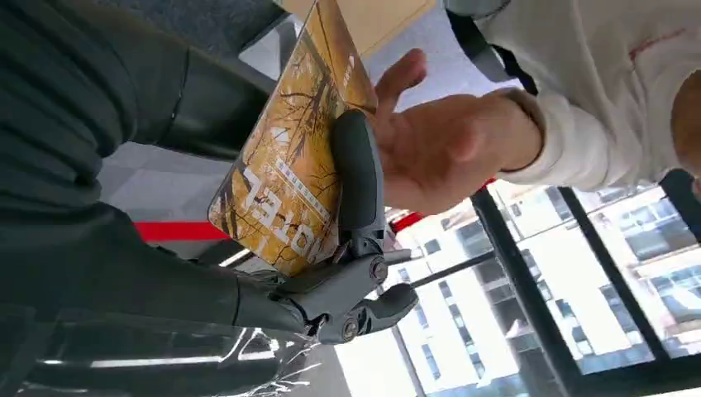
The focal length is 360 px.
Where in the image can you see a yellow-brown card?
(289, 178)

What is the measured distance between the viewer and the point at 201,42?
1.387 metres

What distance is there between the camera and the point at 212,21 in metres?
1.324

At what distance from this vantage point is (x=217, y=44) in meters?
1.426

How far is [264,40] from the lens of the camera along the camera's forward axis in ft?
4.661

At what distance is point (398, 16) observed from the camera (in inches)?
20.64

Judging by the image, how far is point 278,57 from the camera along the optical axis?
154.1 cm
